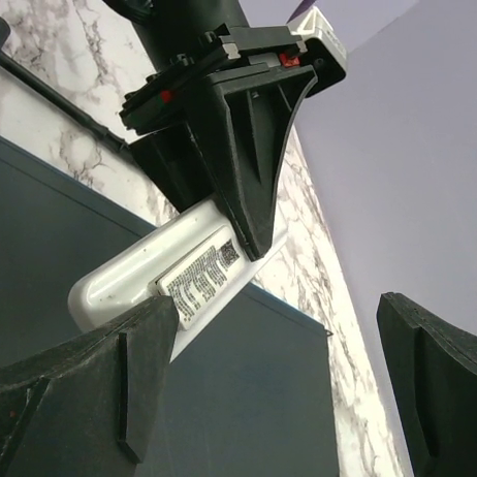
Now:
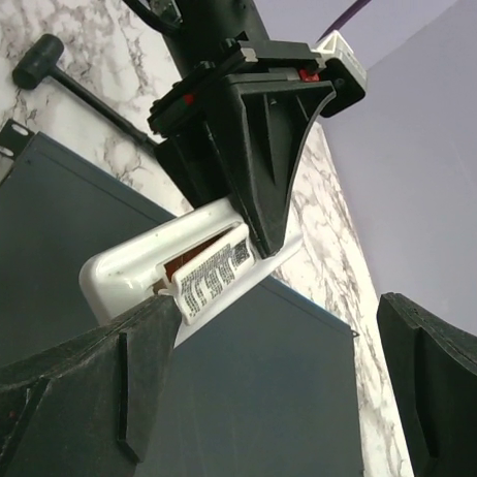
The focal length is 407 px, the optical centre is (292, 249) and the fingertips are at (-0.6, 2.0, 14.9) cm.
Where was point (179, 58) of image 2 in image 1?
[150, 48]
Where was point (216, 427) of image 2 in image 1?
[188, 444]
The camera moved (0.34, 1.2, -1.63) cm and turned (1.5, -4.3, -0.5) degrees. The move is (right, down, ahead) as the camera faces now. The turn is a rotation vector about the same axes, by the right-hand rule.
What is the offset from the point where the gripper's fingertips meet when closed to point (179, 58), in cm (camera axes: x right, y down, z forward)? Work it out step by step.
In image 1: (150, 48)
Lens distortion: small
Without the rotation = (150, 48) rotated by (-1.5, 4.3, 0.5) degrees = (187, 64)
Disparity in x = 187 − 179 = 8 px, too small to triangulate
Depth ≈ 22.5 cm
Right of the camera ≈ -6.4 cm
Down from the camera ≈ -10.7 cm
From the fingertips = (right, down, depth) − fingertips = (-6.4, -10.7, 22.5) − (-0.6, 2.0, 14.9) = (-5.8, -12.7, 7.6) cm
Between the fingers? no
